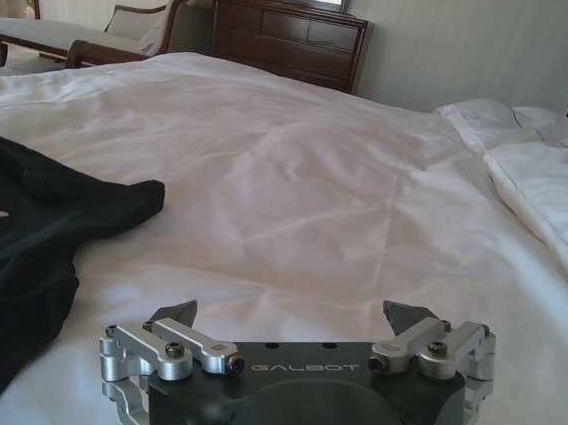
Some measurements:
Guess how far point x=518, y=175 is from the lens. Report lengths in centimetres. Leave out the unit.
71.6
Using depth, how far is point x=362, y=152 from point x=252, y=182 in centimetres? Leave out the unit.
28.2
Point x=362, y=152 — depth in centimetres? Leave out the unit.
76.5
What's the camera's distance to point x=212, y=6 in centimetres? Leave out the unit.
292.6
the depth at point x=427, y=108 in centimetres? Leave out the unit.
321.4
